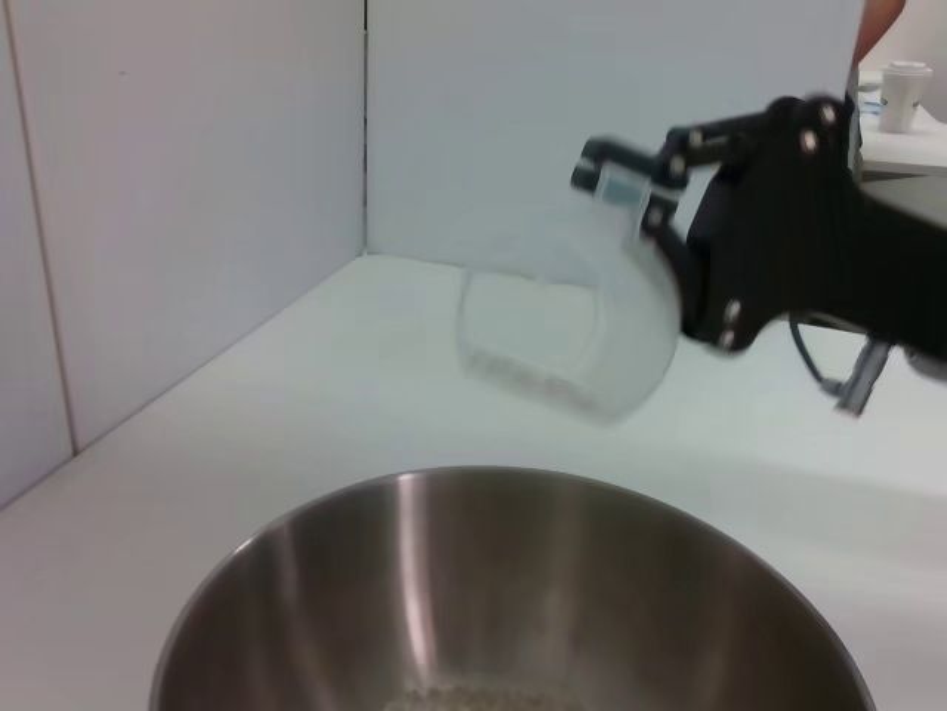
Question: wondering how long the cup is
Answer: Maybe 0.13 m.

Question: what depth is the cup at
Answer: Close to 1.67 m.

